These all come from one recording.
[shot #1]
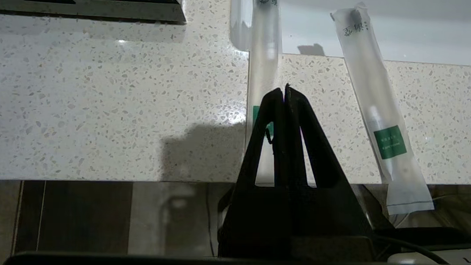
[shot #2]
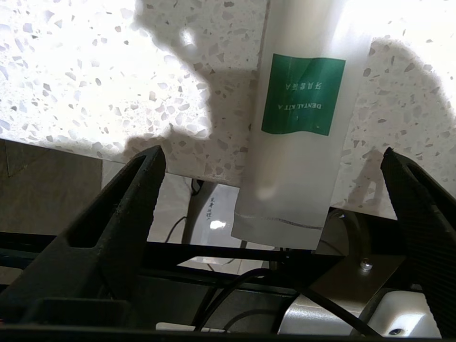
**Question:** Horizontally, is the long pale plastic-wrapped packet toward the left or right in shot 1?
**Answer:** right

